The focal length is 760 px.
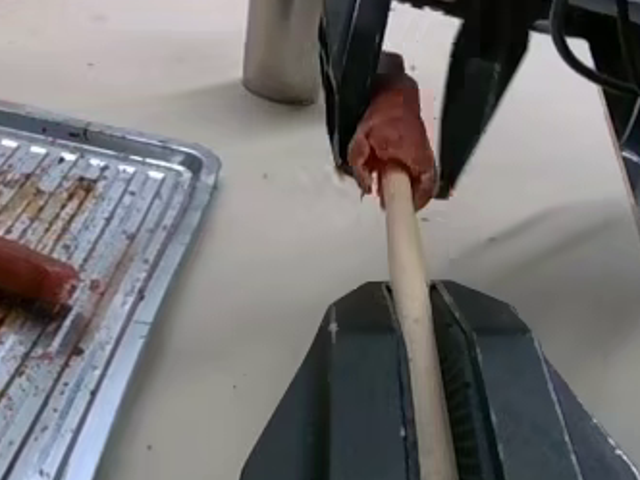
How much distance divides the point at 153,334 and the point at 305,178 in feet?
0.474

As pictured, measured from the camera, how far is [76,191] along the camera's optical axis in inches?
12.74

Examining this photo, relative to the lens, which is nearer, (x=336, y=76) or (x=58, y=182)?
(x=336, y=76)

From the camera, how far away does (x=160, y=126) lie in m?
0.402

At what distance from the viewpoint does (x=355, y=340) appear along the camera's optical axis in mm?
77

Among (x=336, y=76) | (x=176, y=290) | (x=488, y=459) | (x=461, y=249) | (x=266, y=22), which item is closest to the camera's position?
(x=488, y=459)

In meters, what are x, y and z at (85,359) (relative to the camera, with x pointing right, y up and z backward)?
(-0.073, -0.038, -0.238)

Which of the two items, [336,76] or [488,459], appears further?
[336,76]

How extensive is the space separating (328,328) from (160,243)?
228 millimetres

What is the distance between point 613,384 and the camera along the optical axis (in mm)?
290

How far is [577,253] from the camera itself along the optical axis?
371 millimetres

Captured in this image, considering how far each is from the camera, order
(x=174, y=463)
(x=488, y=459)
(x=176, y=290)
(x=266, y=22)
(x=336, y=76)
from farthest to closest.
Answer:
(x=266, y=22) → (x=176, y=290) → (x=174, y=463) → (x=336, y=76) → (x=488, y=459)

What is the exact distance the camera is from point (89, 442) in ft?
0.675

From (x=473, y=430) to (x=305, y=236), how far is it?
0.868 ft

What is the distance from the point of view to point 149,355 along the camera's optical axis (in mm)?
250

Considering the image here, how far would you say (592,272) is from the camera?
0.358 m

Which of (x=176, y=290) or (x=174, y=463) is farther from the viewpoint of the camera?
(x=176, y=290)

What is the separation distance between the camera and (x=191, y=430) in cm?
22.5

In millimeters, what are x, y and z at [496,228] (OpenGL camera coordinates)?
(87, 5, -376)

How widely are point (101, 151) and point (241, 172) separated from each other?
66 millimetres

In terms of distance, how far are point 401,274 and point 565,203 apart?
1.098 feet

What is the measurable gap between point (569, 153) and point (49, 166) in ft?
1.016

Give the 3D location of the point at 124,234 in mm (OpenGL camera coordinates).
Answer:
(-77, 2, -302)
